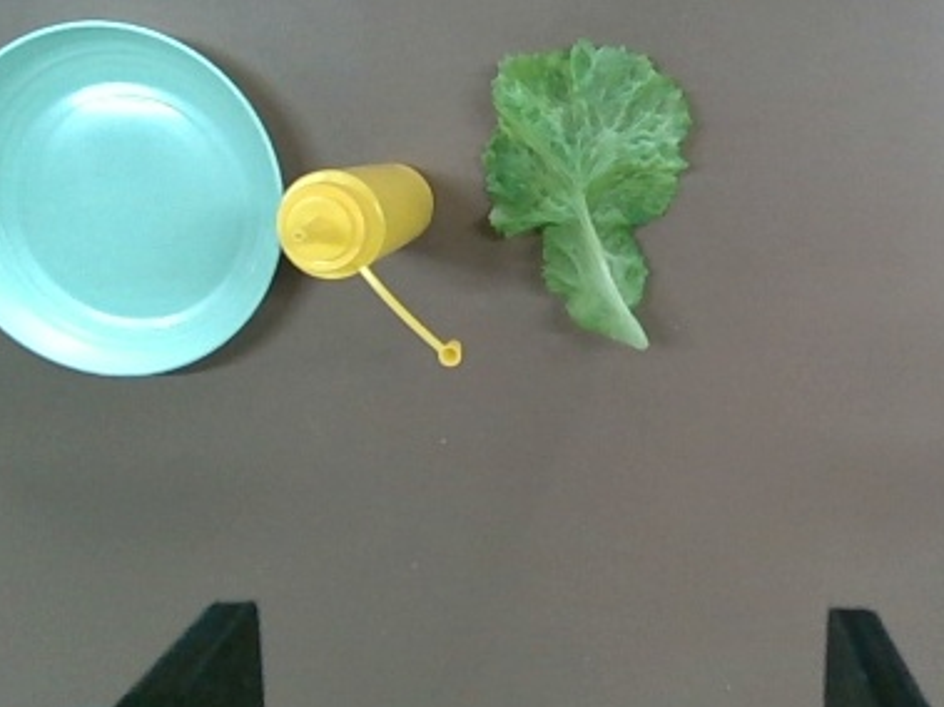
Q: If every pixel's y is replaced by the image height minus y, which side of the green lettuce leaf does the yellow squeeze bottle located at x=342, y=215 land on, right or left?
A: Left.
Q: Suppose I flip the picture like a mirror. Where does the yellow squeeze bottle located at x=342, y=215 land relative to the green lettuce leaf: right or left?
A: Right.
